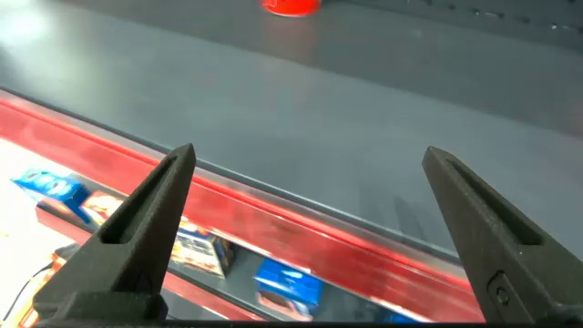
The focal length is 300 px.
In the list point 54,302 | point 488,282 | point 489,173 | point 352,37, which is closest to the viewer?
point 54,302

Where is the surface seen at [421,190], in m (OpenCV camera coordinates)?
(0.077, 0.017, 0.176)

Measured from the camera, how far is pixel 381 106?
225 millimetres

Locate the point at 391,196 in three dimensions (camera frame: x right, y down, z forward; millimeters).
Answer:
(59, 20, 174)

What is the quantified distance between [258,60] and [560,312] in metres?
0.246

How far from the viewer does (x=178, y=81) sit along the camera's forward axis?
0.237 meters

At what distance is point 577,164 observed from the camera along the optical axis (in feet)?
0.622

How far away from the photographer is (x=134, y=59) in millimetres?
255

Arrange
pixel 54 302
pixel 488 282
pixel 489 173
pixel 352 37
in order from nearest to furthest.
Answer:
pixel 54 302 < pixel 488 282 < pixel 489 173 < pixel 352 37

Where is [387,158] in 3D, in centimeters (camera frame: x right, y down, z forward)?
(6.3, -0.3, 19.3)

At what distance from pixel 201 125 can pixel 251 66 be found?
78 mm

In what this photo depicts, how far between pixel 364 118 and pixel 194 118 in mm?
122

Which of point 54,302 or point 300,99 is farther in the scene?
point 300,99

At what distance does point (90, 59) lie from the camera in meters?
0.253

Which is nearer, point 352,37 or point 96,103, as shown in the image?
point 96,103

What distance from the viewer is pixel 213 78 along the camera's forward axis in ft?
0.792

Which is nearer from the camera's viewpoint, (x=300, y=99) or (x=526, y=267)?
(x=526, y=267)

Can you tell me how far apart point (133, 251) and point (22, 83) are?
245 mm

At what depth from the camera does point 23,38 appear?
10.51 inches

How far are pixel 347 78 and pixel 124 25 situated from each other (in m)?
0.224

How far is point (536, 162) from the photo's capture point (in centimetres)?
19.0

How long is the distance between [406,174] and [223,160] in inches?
4.51

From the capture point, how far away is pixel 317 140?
20.2 cm
